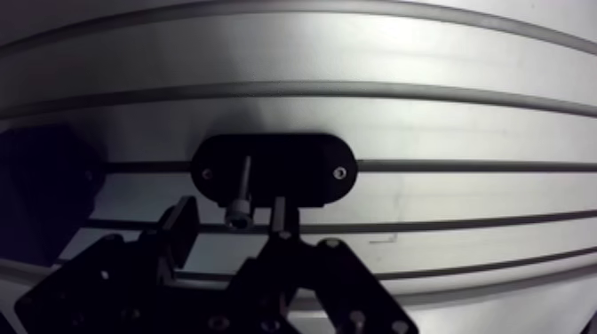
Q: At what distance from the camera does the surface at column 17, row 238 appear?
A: 16.4 cm
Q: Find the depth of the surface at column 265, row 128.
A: 20.6 cm
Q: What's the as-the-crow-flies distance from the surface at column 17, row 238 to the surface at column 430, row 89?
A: 28.3 cm
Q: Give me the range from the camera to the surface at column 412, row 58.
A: 18.4 cm
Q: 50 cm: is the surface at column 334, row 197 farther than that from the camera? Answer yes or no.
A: no
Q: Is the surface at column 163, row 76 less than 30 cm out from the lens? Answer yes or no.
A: yes
